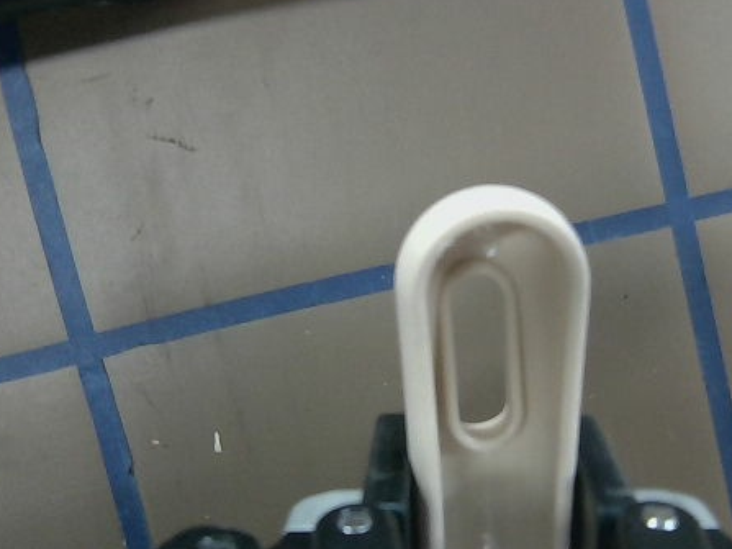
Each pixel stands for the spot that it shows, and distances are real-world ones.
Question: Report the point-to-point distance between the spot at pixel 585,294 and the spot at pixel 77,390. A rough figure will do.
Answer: 23 centimeters

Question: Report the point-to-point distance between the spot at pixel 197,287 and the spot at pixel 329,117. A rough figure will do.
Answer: 8 centimeters

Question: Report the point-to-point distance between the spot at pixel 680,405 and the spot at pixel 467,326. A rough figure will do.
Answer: 9 centimeters

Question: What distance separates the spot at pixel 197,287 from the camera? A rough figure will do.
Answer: 30 centimeters

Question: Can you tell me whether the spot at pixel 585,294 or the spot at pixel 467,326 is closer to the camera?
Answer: The spot at pixel 585,294

